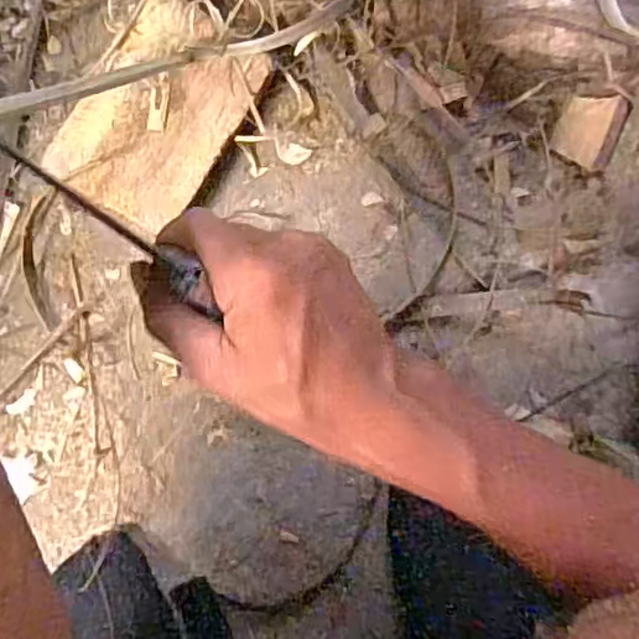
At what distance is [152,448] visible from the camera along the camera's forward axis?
57.3cm

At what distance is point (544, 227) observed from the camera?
1.822ft

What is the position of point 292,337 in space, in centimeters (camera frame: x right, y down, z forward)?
(-1.2, 0.6, 29.6)

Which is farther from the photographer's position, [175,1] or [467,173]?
[467,173]

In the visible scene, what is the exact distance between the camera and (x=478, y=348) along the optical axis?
0.559 metres

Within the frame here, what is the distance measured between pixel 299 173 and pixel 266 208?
0.037 m

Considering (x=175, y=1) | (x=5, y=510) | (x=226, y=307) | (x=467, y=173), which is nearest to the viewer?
(x=5, y=510)

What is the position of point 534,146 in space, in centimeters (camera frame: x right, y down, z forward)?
(15.7, -13.1, 54.8)

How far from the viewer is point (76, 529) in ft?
1.888

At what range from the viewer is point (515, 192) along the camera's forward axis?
1.812ft

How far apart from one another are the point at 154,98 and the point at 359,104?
0.507ft

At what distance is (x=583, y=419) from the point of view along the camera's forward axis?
22.18 inches

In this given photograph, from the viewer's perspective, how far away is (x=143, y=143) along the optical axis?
1.657 feet

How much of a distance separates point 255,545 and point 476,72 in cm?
39.7

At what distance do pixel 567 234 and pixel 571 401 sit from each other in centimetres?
12.1

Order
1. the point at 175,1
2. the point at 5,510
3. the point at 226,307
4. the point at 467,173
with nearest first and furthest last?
1. the point at 5,510
2. the point at 226,307
3. the point at 175,1
4. the point at 467,173

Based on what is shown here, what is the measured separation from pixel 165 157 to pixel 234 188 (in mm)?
64

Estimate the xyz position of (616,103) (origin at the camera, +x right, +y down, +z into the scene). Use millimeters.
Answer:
(206, -154, 520)

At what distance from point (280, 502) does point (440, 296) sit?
20.1 cm

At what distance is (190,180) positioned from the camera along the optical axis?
0.515 metres

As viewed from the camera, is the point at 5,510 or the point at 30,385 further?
the point at 30,385

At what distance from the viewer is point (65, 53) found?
0.530m
